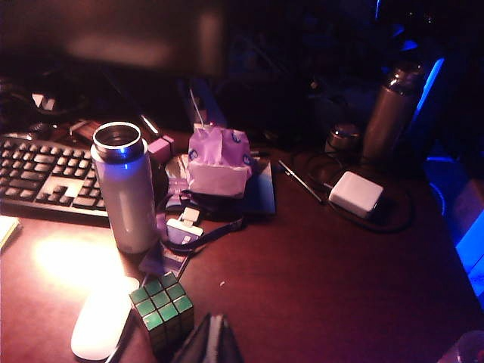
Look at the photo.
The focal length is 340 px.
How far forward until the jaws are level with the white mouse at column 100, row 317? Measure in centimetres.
23.1 cm or so.

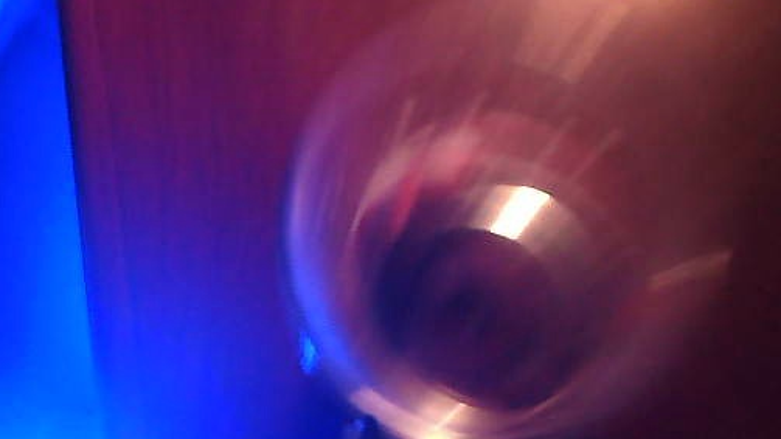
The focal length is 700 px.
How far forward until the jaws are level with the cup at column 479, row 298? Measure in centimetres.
9.6 cm or so.

